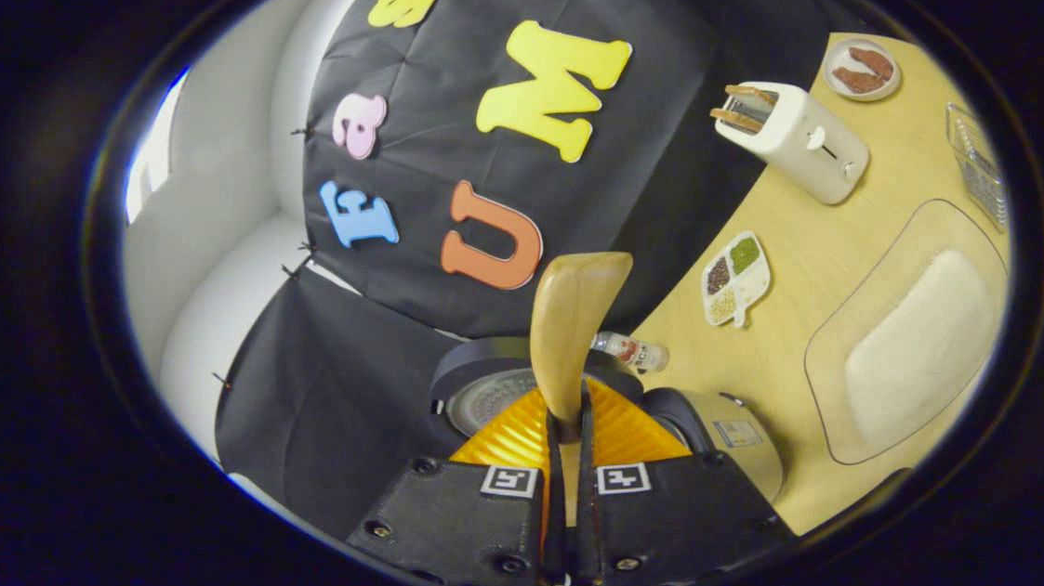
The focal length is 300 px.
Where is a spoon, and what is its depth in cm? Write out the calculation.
Position in the image: (572, 323)
Opposite edges: (530, 318), (593, 340)
Apparent size = √((593 − 530)² + (340 − 318)²) = 67 px
Real size ≈ 2.1 cm
Depth = focal length × real size / apparent size = 300 × 2.1 / 67 = 9.4 cm
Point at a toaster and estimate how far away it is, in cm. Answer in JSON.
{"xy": [799, 137], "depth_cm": 24.1}
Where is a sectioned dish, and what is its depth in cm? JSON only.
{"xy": [737, 278], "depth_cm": 49.5}
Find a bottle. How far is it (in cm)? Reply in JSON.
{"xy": [631, 351], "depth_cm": 53.3}
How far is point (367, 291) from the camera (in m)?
0.907
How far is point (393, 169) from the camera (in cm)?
69.3
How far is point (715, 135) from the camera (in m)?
0.527
